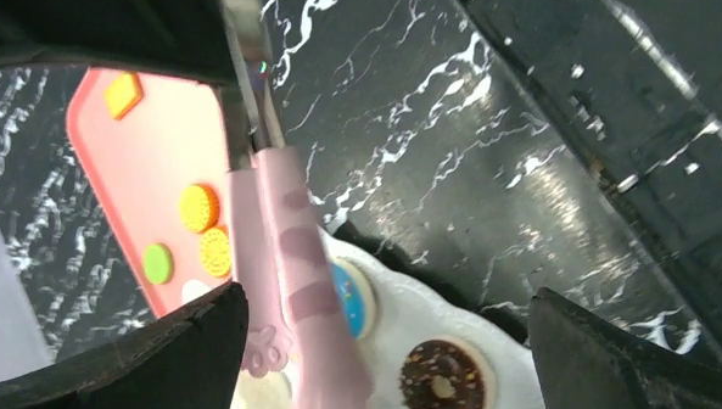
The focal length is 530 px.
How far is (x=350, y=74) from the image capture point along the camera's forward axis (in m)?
0.427

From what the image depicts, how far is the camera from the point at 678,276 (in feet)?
0.972

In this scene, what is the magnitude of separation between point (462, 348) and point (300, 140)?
0.728ft

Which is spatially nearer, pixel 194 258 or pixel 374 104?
pixel 374 104

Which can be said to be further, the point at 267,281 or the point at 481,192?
the point at 481,192

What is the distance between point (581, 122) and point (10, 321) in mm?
781

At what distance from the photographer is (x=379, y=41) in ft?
1.346

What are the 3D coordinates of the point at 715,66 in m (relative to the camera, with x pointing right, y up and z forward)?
(0.197, 0.077, 0.282)

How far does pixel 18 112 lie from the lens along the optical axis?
29.39 inches

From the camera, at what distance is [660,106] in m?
0.300

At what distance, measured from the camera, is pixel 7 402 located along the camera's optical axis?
0.224 feet

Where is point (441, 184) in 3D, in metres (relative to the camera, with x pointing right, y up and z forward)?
(0.059, 0.014, 0.383)

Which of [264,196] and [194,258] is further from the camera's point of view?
[194,258]

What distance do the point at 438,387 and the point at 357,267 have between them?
110mm

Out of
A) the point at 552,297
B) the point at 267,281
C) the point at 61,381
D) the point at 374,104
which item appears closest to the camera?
the point at 61,381

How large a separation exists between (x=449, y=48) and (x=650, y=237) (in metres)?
0.186

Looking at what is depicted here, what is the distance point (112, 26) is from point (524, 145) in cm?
25.1

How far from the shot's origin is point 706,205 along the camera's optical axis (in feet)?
0.942

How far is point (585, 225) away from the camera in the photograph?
326 millimetres

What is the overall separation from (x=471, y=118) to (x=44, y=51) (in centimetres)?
26.3

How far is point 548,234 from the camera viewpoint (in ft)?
1.115

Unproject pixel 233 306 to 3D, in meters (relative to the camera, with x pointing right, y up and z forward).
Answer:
(-0.032, -0.026, 0.135)

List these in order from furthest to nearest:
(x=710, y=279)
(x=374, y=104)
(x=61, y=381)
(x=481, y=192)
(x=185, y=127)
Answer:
1. (x=185, y=127)
2. (x=374, y=104)
3. (x=481, y=192)
4. (x=710, y=279)
5. (x=61, y=381)
